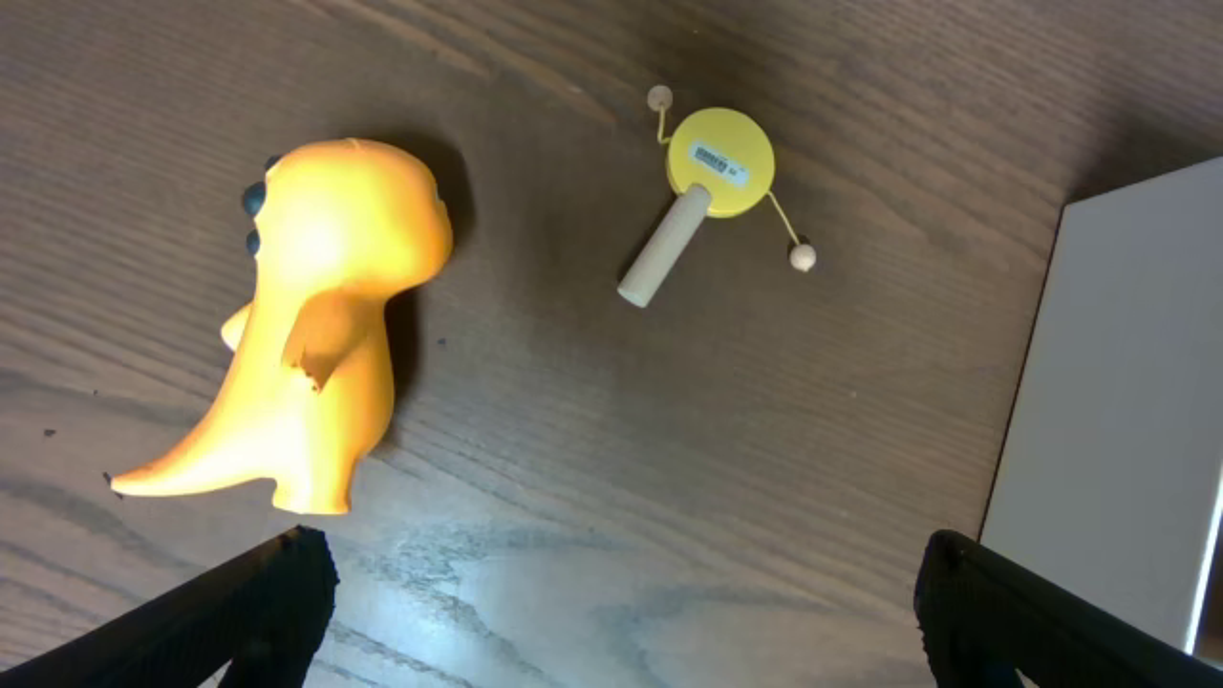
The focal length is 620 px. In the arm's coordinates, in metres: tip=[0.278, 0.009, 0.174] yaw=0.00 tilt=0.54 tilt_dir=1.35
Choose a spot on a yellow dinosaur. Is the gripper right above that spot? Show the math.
Yellow dinosaur: pixel (350, 245)
Spot straight below the gripper: (562, 446)
Error right in the image ≈ -0.078 m
Error up in the image ≈ 0.076 m
Image right, in the arm's axes = (cos(yaw), sin(yaw)) = (cos(0.00), sin(0.00)) = (1.000, 0.000)
Image up, in the arm's axes = (-sin(yaw), cos(yaw)) = (0.000, 1.000)
Move = error right · image right + error up · image up = -0.078 · (1.000, 0.000) + 0.076 · (0.000, 1.000) = (-0.078, 0.076) m
Target = tip + move = (0.278, 0.009) + (-0.078, 0.076) = (0.200, 0.085) m
Length of the move = √((-0.078)² + 0.076²) = 0.109 m
Lined up (within 0.02 m)? 0.109 ≥ 0.02, so no
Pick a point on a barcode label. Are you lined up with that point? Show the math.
Barcode label: pixel (708, 155)
Spot straight below the gripper: (562, 446)
Error right in the image ≈ 0.063 m
Error up in the image ≈ 0.131 m
Image right, in the arm's axes = (cos(yaw), sin(yaw)) = (cos(0.00), sin(0.00)) = (1.000, 0.000)
Image up, in the arm's axes = (-sin(yaw), cos(yaw)) = (0.000, 1.000)
Move = error right · image right + error up · image up = 0.063 · (1.000, 0.000) + 0.131 · (0.000, 1.000) = (0.063, 0.131) m
Target = tip + move = (0.278, 0.009) + (0.063, 0.131) = (0.341, 0.140) m
Length of the move = √(0.063² + 0.131²) = 0.145 m
Lined up (within 0.02 m)? 0.145 ≥ 0.02, so no
